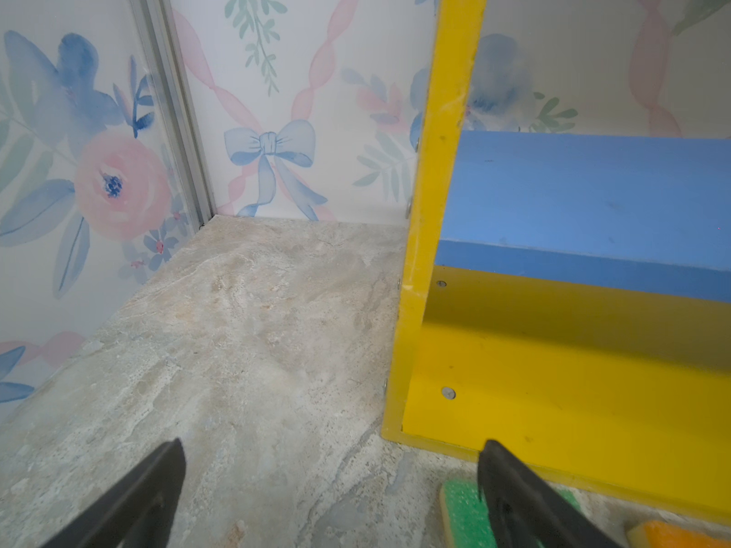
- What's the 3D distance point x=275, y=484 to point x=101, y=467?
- 11.4 cm
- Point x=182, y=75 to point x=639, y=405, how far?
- 58.1 cm
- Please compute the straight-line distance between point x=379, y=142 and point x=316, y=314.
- 26.4 cm
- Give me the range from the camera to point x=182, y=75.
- 40.2 cm
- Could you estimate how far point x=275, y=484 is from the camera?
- 17.9 cm
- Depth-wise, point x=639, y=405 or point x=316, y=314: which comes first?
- point x=639, y=405
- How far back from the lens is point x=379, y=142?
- 44.4 cm
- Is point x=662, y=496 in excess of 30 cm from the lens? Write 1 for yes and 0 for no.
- 0
